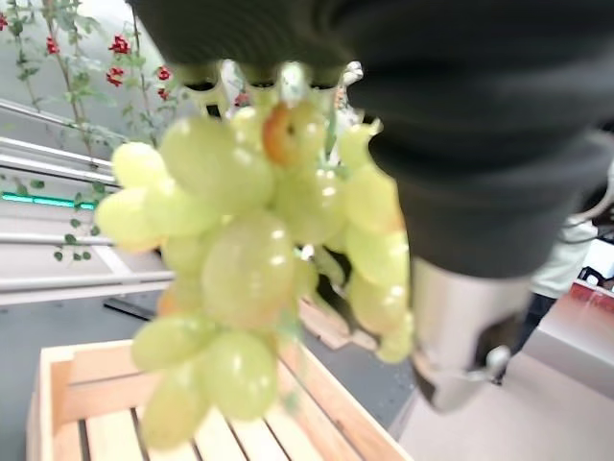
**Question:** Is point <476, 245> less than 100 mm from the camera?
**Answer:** Yes.

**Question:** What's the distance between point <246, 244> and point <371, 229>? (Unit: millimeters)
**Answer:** Estimated: 52 mm.

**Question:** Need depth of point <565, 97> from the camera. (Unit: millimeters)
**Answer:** About 45 mm.

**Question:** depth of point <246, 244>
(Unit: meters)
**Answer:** Estimated at 0.099 m.

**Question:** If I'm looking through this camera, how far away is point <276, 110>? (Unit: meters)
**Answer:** Maybe 0.112 m.

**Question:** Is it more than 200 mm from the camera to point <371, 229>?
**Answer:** No.

